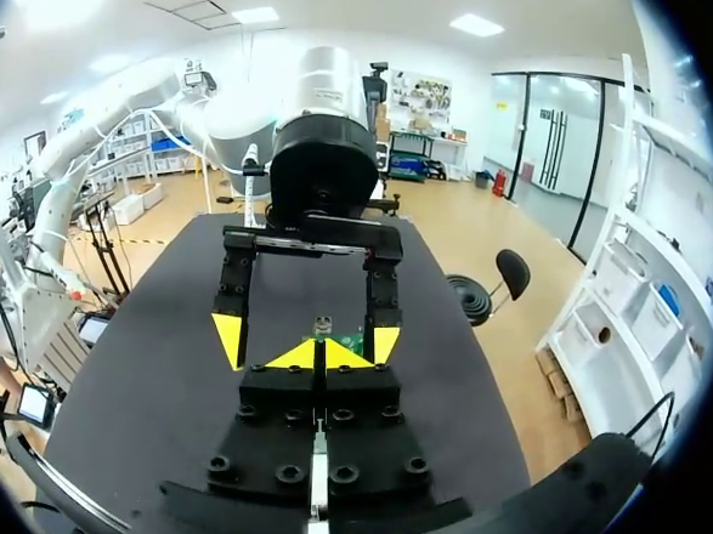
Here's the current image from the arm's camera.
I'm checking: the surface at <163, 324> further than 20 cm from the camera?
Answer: yes
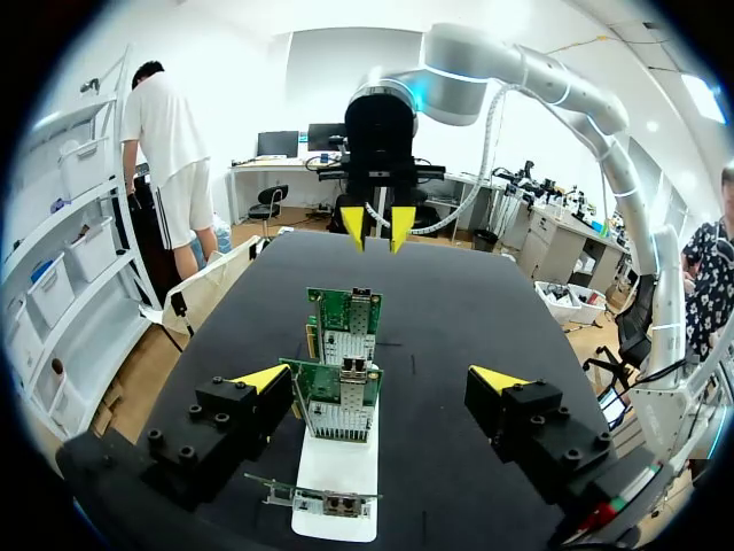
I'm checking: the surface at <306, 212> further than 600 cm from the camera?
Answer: no
